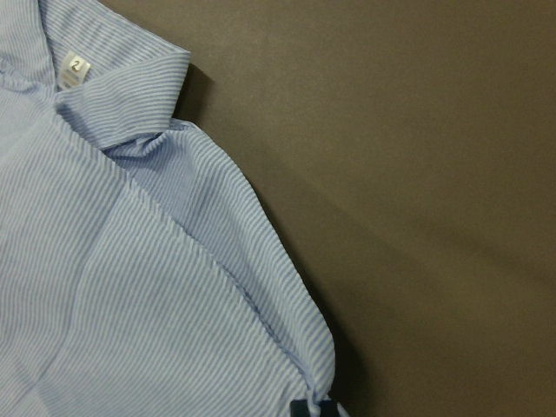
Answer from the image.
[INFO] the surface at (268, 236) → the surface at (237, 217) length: 2.2 cm.
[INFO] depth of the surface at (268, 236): 18.5 cm.
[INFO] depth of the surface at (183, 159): 22.0 cm.
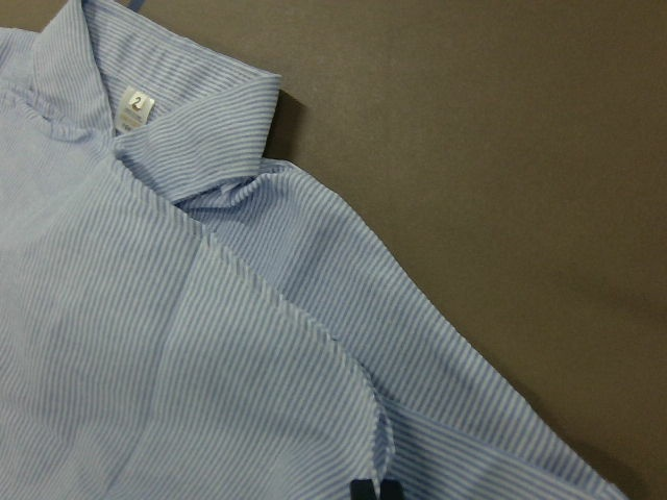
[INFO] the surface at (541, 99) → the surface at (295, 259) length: 11.3 cm.
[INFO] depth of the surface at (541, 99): 18.1 cm.
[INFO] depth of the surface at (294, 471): 18.0 cm.
